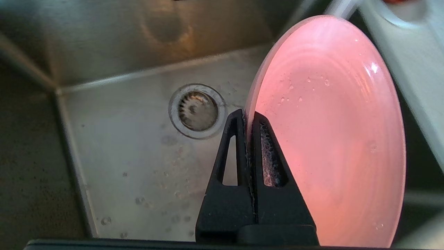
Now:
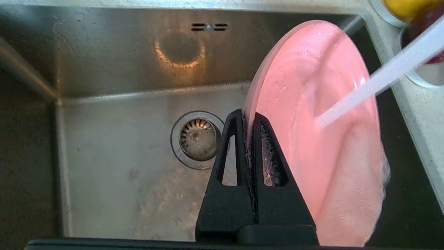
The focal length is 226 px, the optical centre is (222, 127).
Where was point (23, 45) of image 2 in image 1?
[15, 34]
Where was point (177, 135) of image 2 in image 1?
[175, 109]
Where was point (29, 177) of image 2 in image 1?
[44, 158]
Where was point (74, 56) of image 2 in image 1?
[65, 41]
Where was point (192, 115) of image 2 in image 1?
[186, 88]
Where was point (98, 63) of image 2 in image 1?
[89, 46]
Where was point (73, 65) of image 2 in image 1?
[65, 51]
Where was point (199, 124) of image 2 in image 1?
[195, 97]
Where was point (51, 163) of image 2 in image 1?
[62, 147]
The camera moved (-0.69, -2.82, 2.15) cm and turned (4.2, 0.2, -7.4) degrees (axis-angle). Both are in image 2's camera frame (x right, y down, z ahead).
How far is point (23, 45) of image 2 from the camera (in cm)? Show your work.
Same point in image 1: (15, 34)
Lens distortion: small
Corrected for the turn = (15, 34) rotated by (-4.2, -0.2, 7.4) degrees = (32, 28)
Parallax in y = 28 − 45 = -17 px
Pixels from centre = 28 − 127 = -99 px
Depth = (focal length × move down − pixels from centre × move ahead) ÷ parallax = (226 × (-2.82) − (-99) × 2.15) ÷ (-17) = (-637.32 − (-212.85)) ÷ (-17) = -424.47 ÷ (-17) = 25.0 cm
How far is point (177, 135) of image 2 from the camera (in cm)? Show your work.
Same point in image 1: (175, 109)
Lens distortion: small
Corrected for the turn = (175, 109) rotated by (-4.2, -0.2, 7.4) degrees = (176, 120)
Parallax in y = 120 − 135 = -15 px
Pixels from centre = 120 − 127 = -7 px
Depth = (focal length × move down − pixels from centre × move ahead) ÷ parallax = (226 × (-2.82) − (-7) × 2.15) ÷ (-15) = (-637.32 − (-15.05)) ÷ (-15) = -622.27 ÷ (-15) = 41.5 cm
